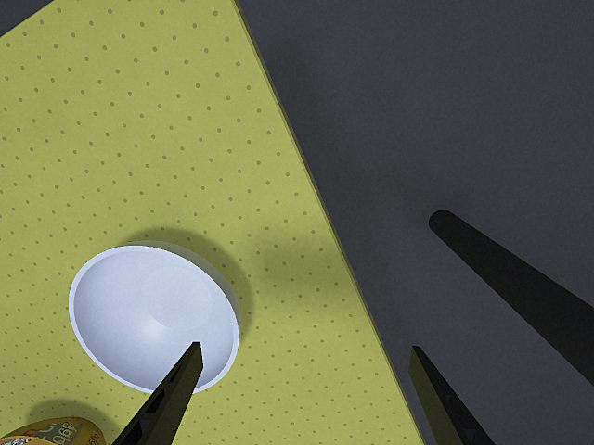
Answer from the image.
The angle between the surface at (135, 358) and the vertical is 30 degrees.
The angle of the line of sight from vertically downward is 18 degrees.
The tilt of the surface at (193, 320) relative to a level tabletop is 0 degrees.
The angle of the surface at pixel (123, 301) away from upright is 57 degrees.
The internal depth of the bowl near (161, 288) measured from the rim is 41 millimeters.
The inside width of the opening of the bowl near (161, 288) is 135 millimeters.
